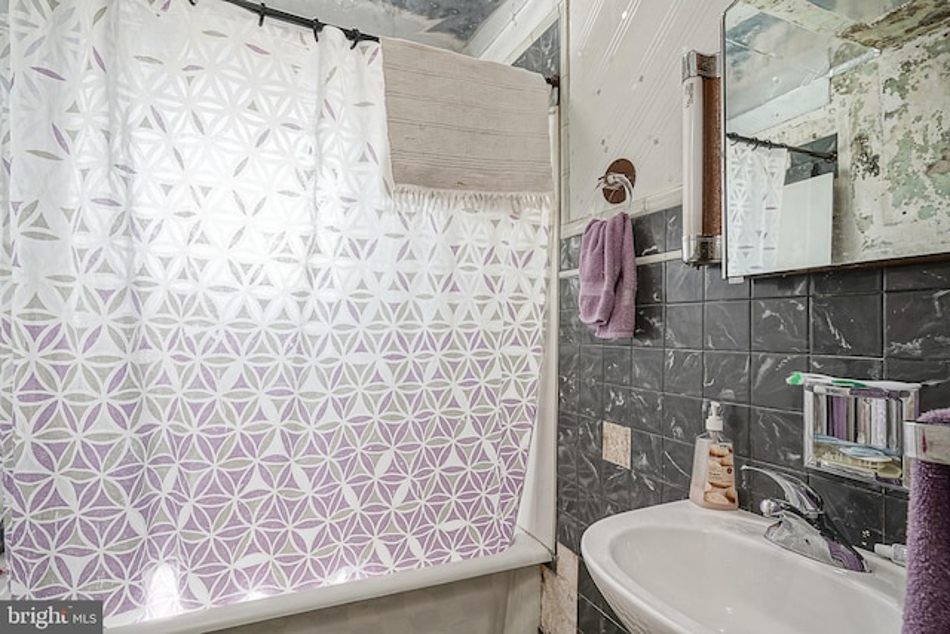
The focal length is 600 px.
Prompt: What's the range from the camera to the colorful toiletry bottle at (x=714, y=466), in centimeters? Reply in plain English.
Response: The distance between the lens and the colorful toiletry bottle at (x=714, y=466) is 100.7 centimeters.

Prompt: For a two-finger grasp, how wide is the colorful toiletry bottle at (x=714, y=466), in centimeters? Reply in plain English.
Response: A grasp on the colorful toiletry bottle at (x=714, y=466) requires a jaw opening of about 7.0 centimeters.

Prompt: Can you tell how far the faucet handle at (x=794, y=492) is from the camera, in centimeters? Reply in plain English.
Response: The camera is separated from the faucet handle at (x=794, y=492) by 87.1 centimeters.

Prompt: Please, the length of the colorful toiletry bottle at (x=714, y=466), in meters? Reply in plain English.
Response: The maximum extent of the colorful toiletry bottle at (x=714, y=466) is roughly 0.179 meters.

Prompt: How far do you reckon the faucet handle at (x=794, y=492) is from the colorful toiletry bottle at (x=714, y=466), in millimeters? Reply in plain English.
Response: A string stretched from the faucet handle at (x=794, y=492) to the colorful toiletry bottle at (x=714, y=466) would measure 149 millimeters.

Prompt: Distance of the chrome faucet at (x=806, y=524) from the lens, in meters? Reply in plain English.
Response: The chrome faucet at (x=806, y=524) appears at a camera distance of 0.852 meters.

